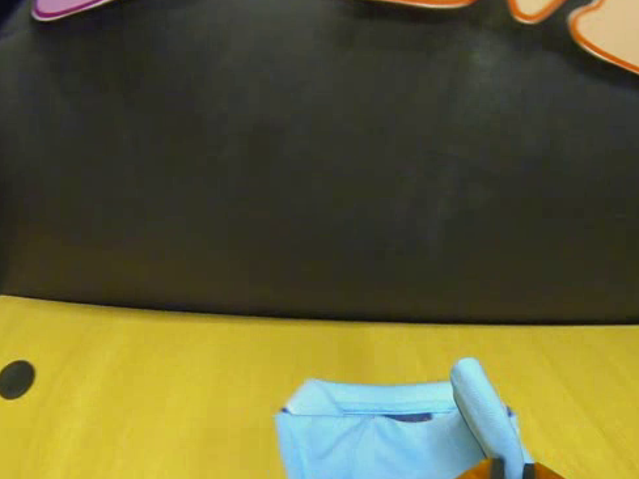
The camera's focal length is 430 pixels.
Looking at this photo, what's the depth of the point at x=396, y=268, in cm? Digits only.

38.1

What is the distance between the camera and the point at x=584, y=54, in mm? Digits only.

277

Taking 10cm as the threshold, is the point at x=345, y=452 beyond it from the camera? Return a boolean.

True

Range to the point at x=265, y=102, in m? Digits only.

0.319

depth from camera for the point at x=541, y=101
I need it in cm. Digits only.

30.2

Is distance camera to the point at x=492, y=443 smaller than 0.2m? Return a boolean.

True

